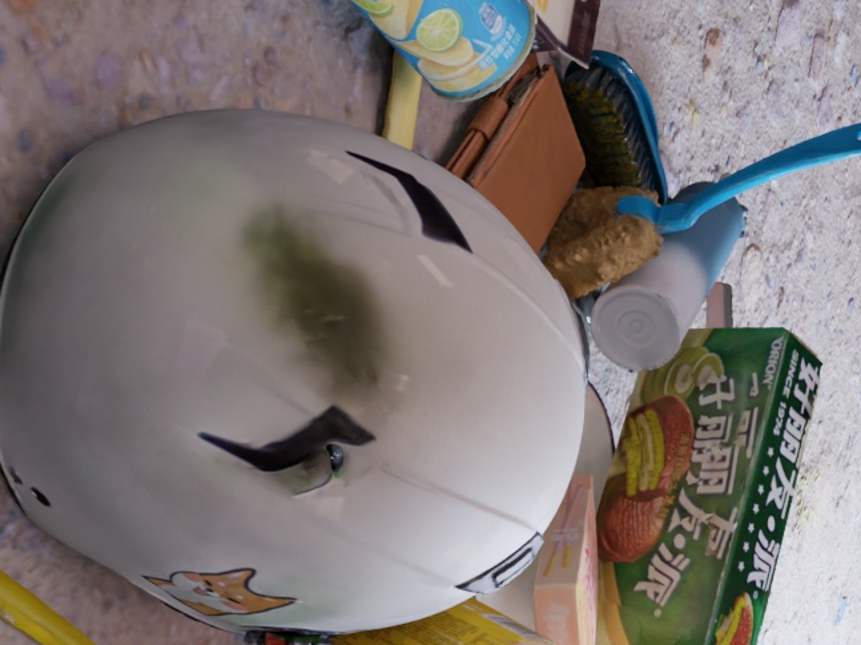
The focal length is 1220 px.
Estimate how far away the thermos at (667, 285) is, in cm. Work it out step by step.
Edges: (596, 346), (746, 209)
Actual span across the view ~ 14.9 cm
Span in the image = sqrt((746 - 596)**2 + (346 - 209)**2) = 203 px
Depth = focal length * actual span / span in the image = 1220 * 14.9 / 203 = 89.5 cm
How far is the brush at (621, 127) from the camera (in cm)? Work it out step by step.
Edges: (571, 62), (666, 202)
Actual span across the view ~ 11.8 cm
Span in the image = sqrt((666 - 571)**2 + (202 - 62)**2) = 169 px
Depth = focal length * actual span / span in the image = 1220 * 11.8 / 169 = 85.2 cm
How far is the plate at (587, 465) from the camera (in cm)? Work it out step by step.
Edges: (607, 411), (504, 614)
Actual span across the view ~ 15.1 cm
Span in the image = sqrt((607 - 504)**2 + (614 - 411)**2) = 228 px
Depth = focal length * actual span / span in the image = 1220 * 15.1 / 228 = 80.8 cm
